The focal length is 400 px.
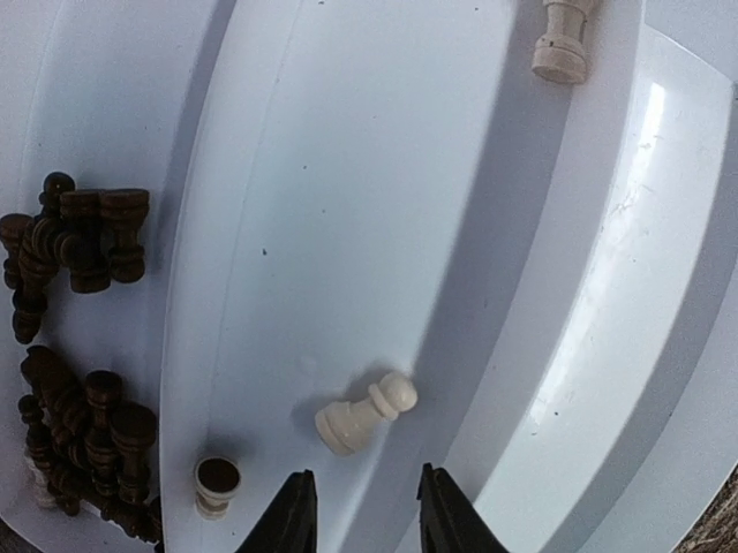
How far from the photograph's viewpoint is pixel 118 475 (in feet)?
0.388

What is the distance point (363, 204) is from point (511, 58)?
5.7 centimetres

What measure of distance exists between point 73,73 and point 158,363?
0.345 feet

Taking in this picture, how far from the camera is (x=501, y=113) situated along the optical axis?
9.2 cm

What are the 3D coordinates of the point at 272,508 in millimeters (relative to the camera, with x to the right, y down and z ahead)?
(-18, 48, 72)

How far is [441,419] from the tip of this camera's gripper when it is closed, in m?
0.032

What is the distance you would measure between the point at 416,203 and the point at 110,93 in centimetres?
10.2

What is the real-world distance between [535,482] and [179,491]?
12.8cm

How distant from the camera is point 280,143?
0.325ft

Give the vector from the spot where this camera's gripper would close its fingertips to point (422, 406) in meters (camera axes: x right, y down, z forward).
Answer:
(0.016, -0.016, 0.019)

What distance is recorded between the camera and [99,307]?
115 mm

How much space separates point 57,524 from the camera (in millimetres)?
128

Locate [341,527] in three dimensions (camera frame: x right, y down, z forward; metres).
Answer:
(-0.006, 0.092, 0.126)

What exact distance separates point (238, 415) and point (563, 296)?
10.5cm

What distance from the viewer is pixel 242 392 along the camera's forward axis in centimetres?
11.6

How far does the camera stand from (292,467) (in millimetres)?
121

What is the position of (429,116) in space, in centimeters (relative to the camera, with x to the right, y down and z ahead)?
(1.8, -4.1, 9.4)

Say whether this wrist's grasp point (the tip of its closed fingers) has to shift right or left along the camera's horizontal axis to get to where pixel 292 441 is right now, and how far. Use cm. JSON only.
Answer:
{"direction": "left", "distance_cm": 2.4}

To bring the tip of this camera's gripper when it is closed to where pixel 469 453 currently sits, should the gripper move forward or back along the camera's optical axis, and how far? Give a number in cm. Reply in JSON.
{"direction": "forward", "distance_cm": 2.1}

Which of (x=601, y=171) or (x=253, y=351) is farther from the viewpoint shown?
(x=253, y=351)

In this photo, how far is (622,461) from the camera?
110 millimetres

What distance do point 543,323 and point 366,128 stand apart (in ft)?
0.235

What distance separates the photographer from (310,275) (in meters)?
0.106
